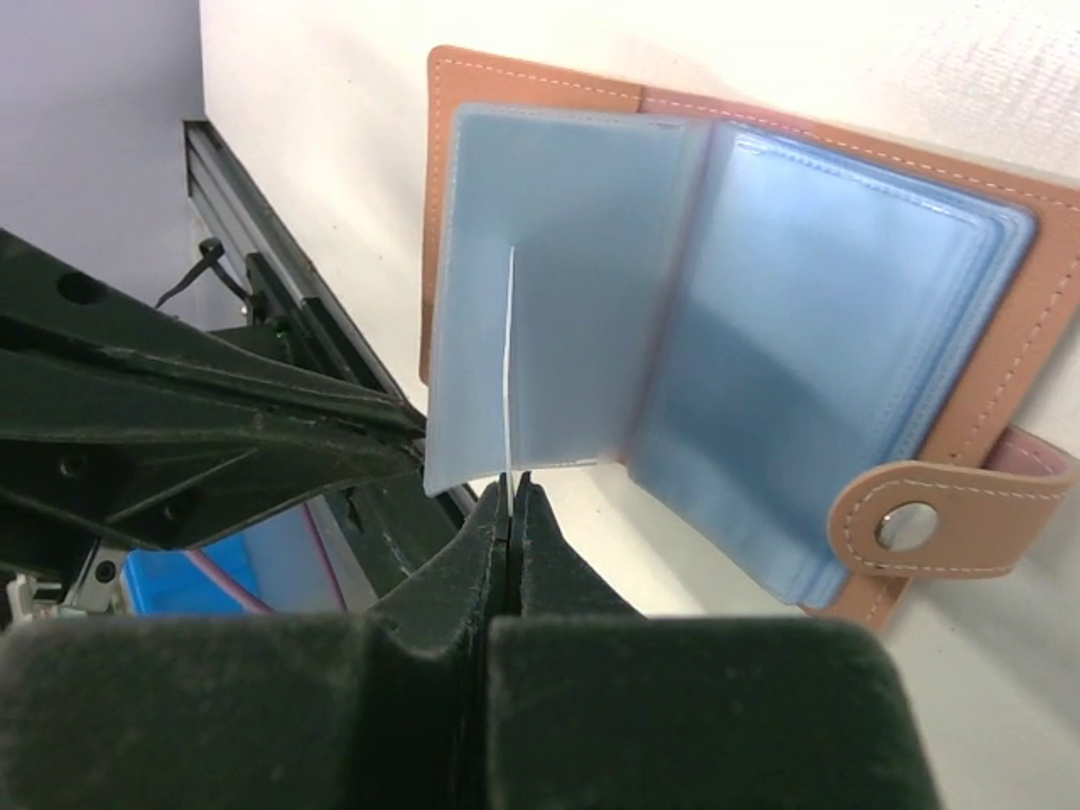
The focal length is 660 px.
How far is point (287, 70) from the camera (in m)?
0.37
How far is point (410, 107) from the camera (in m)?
0.27
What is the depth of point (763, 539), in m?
0.16
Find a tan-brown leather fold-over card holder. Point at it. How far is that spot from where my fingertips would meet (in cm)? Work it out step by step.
Where the fingertips would meet: pixel (517, 496), depth ~ 14.9 cm
Tan-brown leather fold-over card holder: pixel (957, 510), depth ~ 11.0 cm
Ahead = object depth - fingertip depth = 11.0 - 14.9 = -3.9 cm
Right of the fingertips ~ 7.5 cm
Down from the fingertips ~ -0.3 cm
Total distance = sqrt(ahead**2 + right**2 + down**2) = sqrt((-3.9)**2 + 7.5**2 + (-0.3)**2) = 8.5 cm
